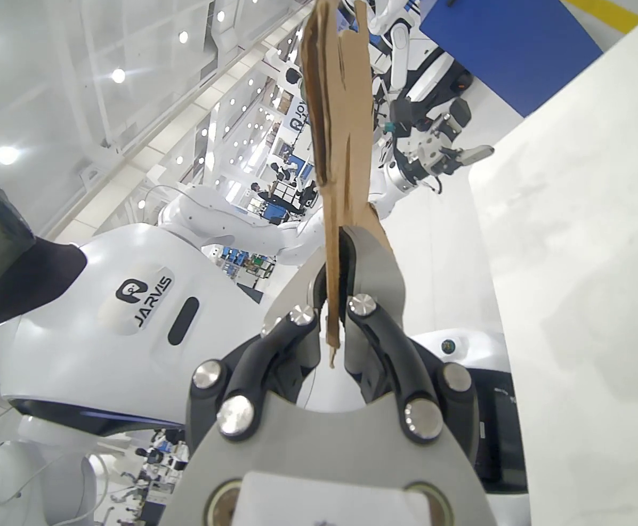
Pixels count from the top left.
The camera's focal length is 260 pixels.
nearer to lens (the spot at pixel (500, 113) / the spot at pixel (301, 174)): The spot at pixel (500, 113)
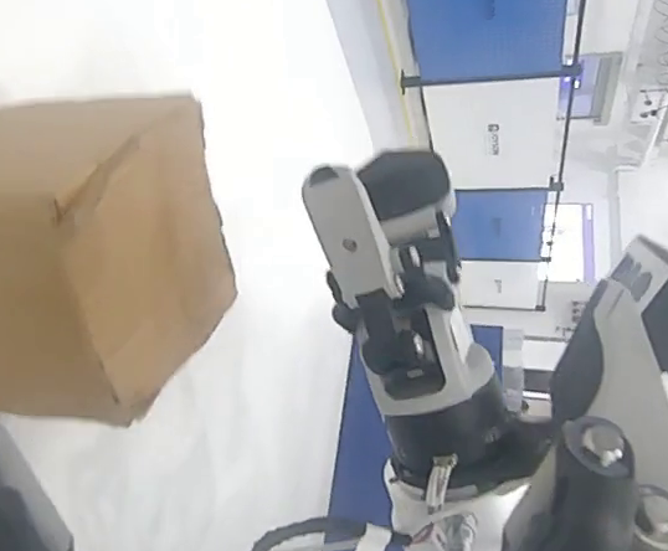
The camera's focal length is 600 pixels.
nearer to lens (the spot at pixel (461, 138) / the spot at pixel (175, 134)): The spot at pixel (175, 134)
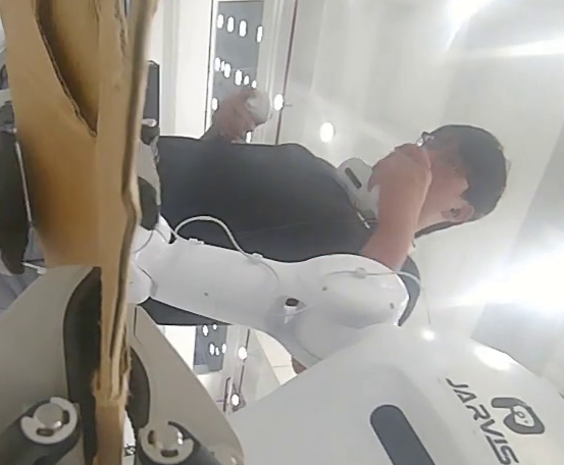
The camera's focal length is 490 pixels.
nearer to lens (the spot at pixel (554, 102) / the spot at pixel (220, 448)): The spot at pixel (220, 448)
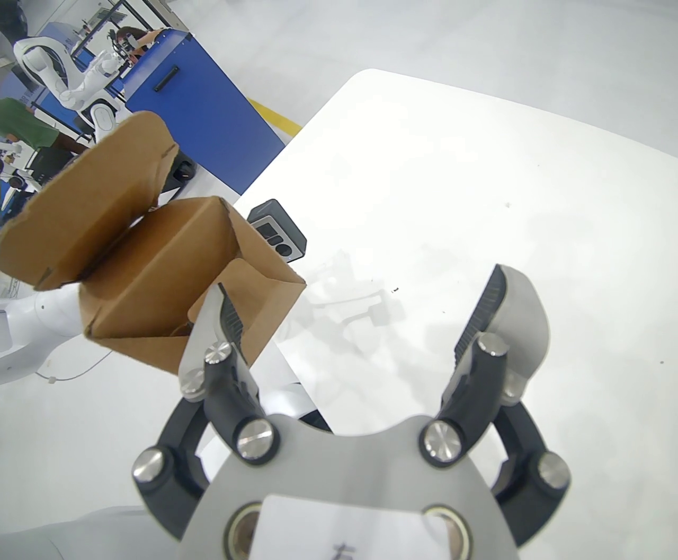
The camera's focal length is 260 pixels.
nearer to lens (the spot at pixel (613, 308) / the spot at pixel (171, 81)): The spot at pixel (613, 308)
